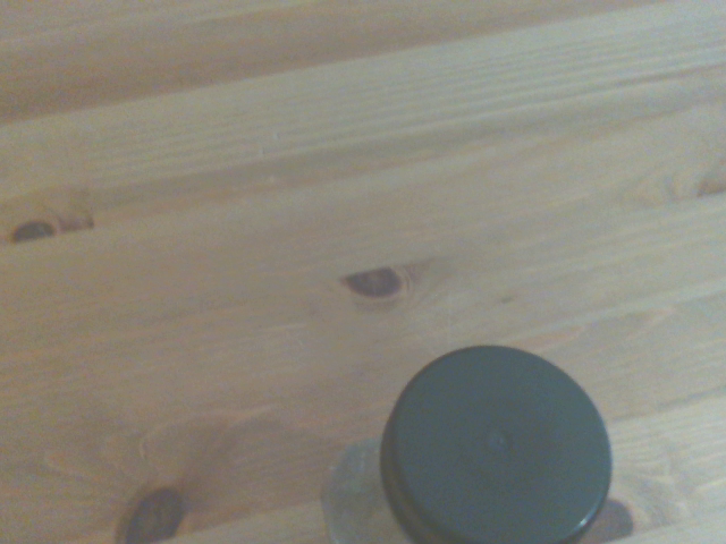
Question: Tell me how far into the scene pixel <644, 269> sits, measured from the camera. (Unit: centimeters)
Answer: Approx. 33 cm

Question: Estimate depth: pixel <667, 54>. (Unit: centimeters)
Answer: Approx. 36 cm

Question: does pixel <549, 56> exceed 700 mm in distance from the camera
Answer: No

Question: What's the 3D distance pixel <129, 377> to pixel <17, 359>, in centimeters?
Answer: Approx. 5 cm

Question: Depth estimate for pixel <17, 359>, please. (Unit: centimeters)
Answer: Approx. 30 cm

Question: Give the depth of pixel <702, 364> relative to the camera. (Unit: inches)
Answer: Approx. 13 in

